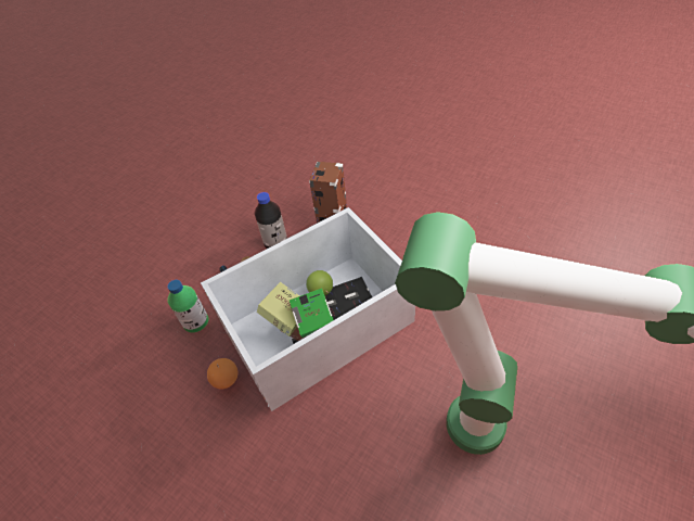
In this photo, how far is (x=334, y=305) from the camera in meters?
1.139

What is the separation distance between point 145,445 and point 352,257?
63.7 cm

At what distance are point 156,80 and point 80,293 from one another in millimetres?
1086

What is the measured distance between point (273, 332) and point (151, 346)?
293 millimetres

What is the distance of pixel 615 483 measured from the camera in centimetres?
85.6

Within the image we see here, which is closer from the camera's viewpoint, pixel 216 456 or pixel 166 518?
pixel 166 518

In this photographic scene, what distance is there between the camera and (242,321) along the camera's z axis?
1.140m

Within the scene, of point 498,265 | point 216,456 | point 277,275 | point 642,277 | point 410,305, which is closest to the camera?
point 498,265

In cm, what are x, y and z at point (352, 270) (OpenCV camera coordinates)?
(1.5, 2.7, 121.6)

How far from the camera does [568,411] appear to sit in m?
0.945

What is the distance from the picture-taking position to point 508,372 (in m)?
0.777

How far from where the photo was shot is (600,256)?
1.189 meters

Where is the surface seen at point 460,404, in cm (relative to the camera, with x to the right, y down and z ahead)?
(18.8, 23.8, 78.3)

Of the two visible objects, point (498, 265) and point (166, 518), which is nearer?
point (498, 265)

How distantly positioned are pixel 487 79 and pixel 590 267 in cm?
129.8

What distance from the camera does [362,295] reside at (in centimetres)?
115.1

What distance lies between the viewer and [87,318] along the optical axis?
1186mm

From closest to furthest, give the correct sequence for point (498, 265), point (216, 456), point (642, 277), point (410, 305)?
point (498, 265) < point (642, 277) < point (216, 456) < point (410, 305)

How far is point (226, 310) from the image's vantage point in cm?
109.7

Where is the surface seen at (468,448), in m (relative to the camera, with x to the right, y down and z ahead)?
(0.230, 0.355, 0.892)

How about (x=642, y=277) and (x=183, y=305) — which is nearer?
(x=642, y=277)

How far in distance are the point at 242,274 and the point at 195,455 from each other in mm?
381

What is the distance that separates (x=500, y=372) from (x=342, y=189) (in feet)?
2.065
